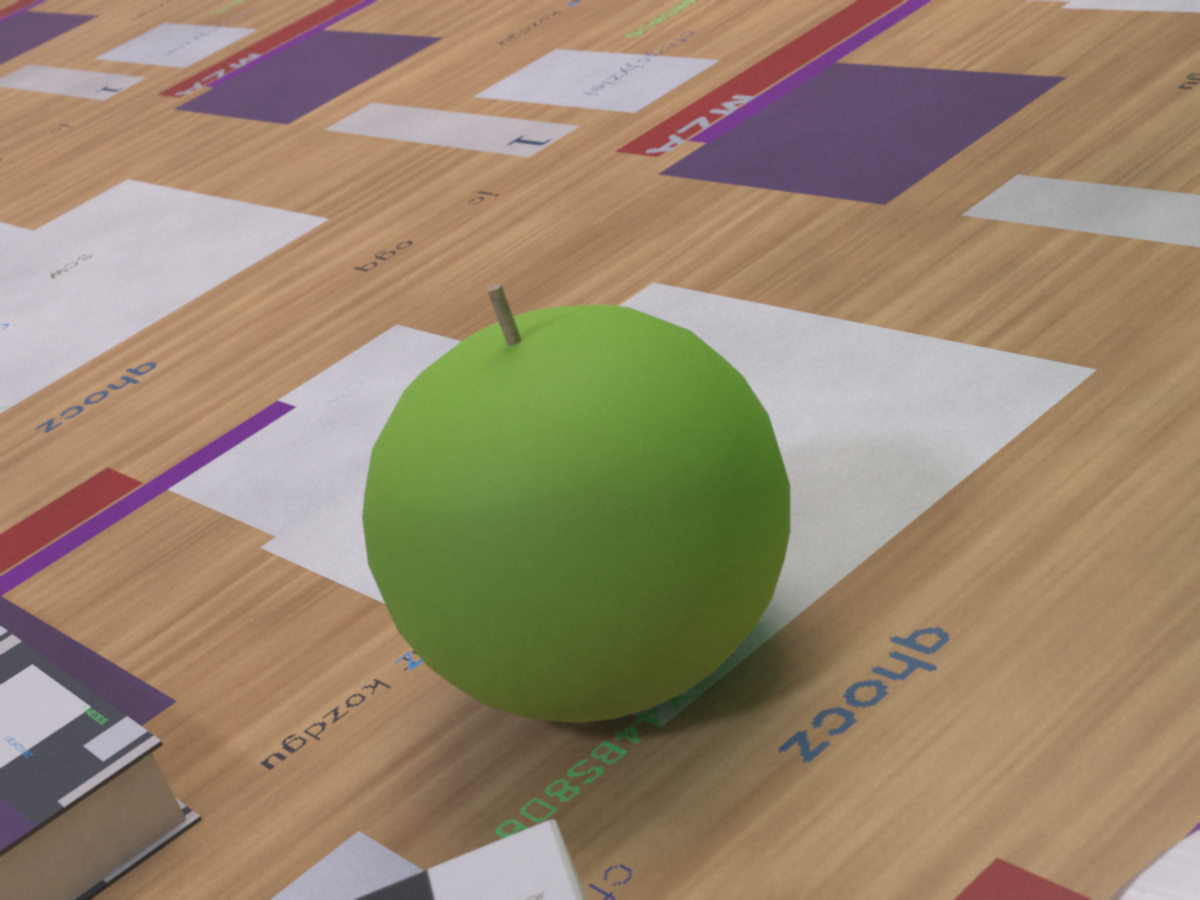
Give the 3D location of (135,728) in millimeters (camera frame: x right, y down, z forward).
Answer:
(-81, 49, 357)

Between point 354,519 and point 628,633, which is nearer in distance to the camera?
point 628,633

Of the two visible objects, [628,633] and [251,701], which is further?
[251,701]

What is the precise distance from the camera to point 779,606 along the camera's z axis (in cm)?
36.2

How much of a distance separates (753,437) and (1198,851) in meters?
0.116

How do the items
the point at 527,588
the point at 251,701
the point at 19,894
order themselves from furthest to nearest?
the point at 251,701, the point at 19,894, the point at 527,588

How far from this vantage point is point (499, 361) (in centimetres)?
32.5

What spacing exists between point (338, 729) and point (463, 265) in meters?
0.203

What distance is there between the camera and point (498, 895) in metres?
0.256

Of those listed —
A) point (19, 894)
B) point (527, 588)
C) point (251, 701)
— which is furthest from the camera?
point (251, 701)

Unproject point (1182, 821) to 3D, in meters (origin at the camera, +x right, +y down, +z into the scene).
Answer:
(0.082, 0.052, 0.285)

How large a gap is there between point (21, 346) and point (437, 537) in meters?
0.322

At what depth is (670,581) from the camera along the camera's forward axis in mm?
313

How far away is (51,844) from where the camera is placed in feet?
1.129

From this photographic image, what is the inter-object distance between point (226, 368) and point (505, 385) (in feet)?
0.763

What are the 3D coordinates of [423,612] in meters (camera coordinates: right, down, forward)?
(-0.028, 0.026, 0.323)

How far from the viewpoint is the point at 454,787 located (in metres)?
0.345

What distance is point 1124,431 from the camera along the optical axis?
37.6cm

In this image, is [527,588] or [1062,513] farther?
[1062,513]

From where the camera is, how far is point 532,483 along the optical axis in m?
0.310

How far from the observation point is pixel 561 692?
32.2cm

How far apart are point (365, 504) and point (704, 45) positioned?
1.135 feet

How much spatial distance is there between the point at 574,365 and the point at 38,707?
0.129 metres
